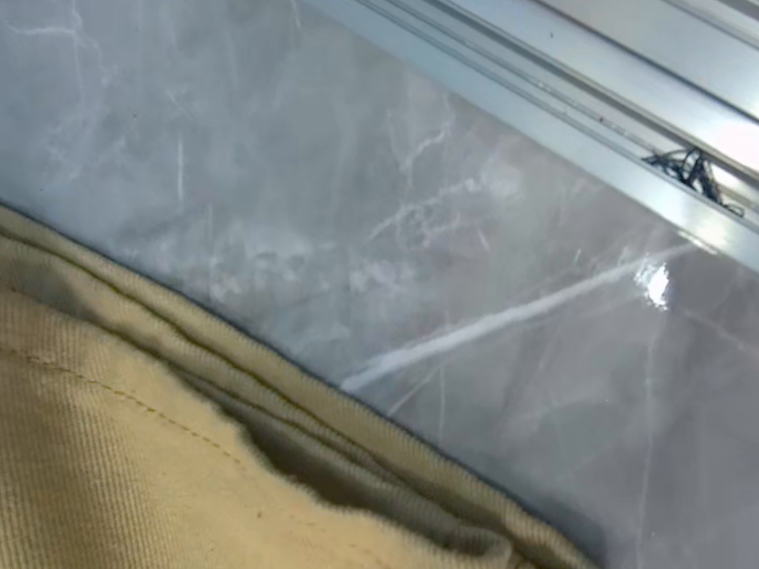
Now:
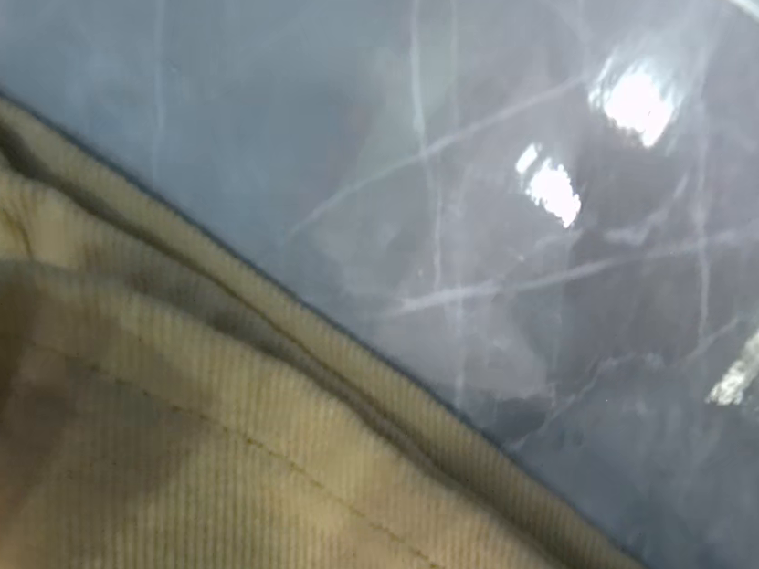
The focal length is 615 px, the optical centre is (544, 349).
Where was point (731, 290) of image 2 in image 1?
out of view
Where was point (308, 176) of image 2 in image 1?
out of view
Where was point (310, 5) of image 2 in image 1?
out of view
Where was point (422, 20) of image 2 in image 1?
out of view
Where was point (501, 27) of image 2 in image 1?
out of view
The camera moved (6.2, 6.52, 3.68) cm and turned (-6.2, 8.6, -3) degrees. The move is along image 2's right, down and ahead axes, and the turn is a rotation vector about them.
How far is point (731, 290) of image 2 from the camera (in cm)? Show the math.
Same point in image 1: out of view, so can't triangulate
Estimated depth ≈ 9.5 cm
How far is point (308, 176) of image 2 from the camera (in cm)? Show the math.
Same point in image 1: out of view, so can't triangulate
Estimated depth ≈ 10.1 cm
